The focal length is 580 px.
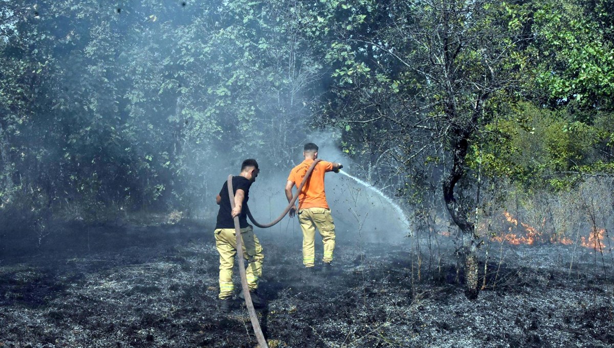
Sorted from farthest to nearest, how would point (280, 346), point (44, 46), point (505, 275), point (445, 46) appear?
point (44, 46) > point (505, 275) > point (445, 46) > point (280, 346)

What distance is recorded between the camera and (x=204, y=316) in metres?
6.47

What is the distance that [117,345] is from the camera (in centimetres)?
548

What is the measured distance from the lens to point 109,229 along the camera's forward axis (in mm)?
12453

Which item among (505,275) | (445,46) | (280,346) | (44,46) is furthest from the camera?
(44,46)

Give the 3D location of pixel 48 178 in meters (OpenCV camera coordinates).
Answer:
(-6.05, 0.10, 13.69)

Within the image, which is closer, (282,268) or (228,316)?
(228,316)

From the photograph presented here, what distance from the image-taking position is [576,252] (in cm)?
1024

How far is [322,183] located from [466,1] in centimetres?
323

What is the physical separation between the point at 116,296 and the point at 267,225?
6.73ft

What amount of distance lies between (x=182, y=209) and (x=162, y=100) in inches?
112

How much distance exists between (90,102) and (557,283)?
10615mm

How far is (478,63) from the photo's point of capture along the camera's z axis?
6.91 meters

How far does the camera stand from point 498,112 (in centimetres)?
691

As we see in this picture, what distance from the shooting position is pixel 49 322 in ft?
19.8

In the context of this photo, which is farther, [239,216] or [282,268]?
[282,268]

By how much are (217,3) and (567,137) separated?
30.1ft

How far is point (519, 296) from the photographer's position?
7074mm

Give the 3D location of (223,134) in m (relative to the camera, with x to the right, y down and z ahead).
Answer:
(-2.14, -1.02, 14.95)

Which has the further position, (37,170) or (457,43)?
(37,170)

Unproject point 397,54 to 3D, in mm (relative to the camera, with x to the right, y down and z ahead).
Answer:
(1260, -1655, 8109)

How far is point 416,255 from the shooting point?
31.8 ft

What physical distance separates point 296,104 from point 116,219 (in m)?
5.15
